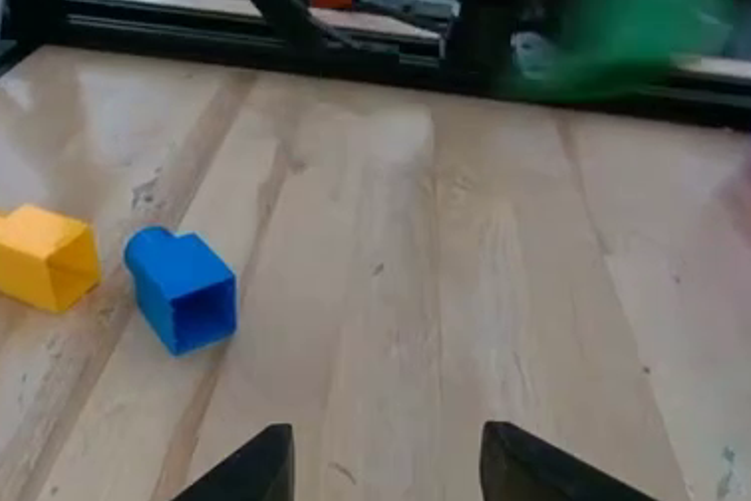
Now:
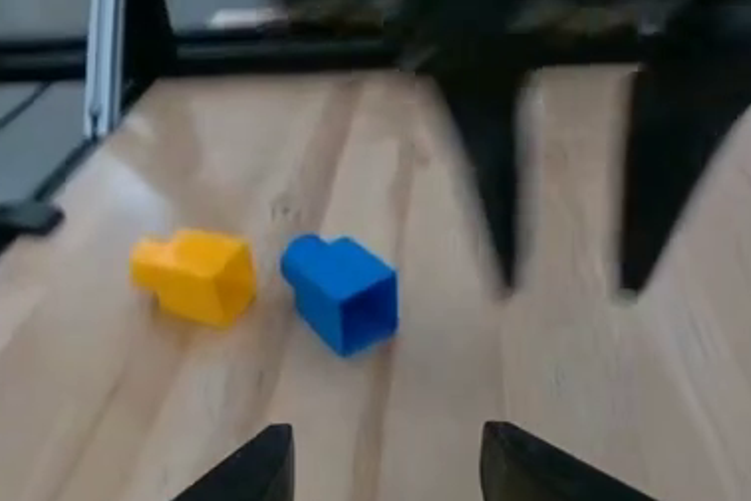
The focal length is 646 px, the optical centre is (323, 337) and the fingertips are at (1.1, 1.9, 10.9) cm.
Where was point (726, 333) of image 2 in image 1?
[545, 368]
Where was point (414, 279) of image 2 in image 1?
[262, 283]
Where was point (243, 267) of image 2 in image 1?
[84, 252]
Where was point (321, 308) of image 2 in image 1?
[157, 304]
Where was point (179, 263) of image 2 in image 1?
[12, 240]
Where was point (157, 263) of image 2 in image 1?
out of view
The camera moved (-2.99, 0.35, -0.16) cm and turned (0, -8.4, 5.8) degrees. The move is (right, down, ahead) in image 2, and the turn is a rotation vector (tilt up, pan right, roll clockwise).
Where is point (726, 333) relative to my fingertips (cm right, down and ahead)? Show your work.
In image 1: (545, 368)
Lens distortion: small
Corrected for the turn = (545, 368) rotated by (0, 8.4, -5.8) degrees = (659, 341)
Disparity in x = 659 - 726 = -67 px
Pixels from centre = 659 - 323 = 336 px
Depth = (focal length * move right - pixels from centre * move ahead) / disparity = (646 * (-2.99) - 336 * (-0.16)) / (-67) = (-1931.54 - (-53.76)) / (-67) = -1877.78 / (-67) = 28.0 cm
Right of the camera ≈ 17.6 cm
Down from the camera ≈ -0.2 cm
From the fingertips = (right, down, depth) - fingertips = (17.6, -0.2, 28.0) - (1.1, 1.9, 10.9) = (16.5, -2.1, 17.1) cm
Would closing now pinch that exact spot? no
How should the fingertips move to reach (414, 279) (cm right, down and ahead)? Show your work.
In image 1: (262, 283)
Lens distortion: small
Corrected for the turn = (262, 283) rotated by (0, 8.4, -5.8) degrees = (352, 285)
Disparity in x = 352 - 414 = -62 px
Pixels from centre = 352 - 323 = 29 px
Depth = (focal length * move right - pixels from centre * move ahead) / disparity = (646 * (-2.99) - 29 * (-0.16)) / (-62) = (-1931.54 - (-4.64)) / (-62) = -1926.9 / (-62) = 31.1 cm
Right of the camera = (x - centre x) * depth / focal length = (414 - 323) * 31.1 / 646 = 4.4 cm
Down from the camera = (y - centre y) * depth / focal length = (279 - 337) * 31.1 / 646 = -2.8 cm
From the fingertips = (right, down, depth) - fingertips = (4.4, -2.8, 31.1) - (1.1, 1.9, 10.9) = (3.3, -4.7, 20.2) cm
Would closing now pinch that exact spot? no
